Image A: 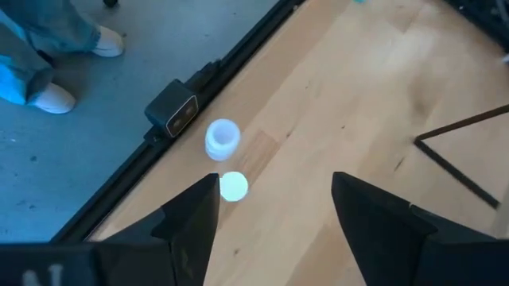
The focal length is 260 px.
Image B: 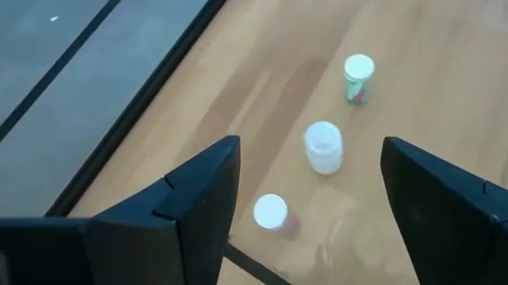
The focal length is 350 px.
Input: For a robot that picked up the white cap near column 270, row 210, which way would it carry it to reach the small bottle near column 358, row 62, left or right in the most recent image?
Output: right
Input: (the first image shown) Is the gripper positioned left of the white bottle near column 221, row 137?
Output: no
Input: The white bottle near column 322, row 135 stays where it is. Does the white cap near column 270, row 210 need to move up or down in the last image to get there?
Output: up
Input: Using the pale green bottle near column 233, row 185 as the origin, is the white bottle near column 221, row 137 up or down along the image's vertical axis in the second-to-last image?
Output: up
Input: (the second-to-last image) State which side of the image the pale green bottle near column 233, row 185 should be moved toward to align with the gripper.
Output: right
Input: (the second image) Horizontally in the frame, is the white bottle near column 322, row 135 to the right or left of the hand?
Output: right
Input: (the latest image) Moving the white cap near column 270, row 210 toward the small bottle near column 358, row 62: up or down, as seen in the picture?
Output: up
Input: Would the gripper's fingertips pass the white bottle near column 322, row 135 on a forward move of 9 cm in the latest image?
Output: no
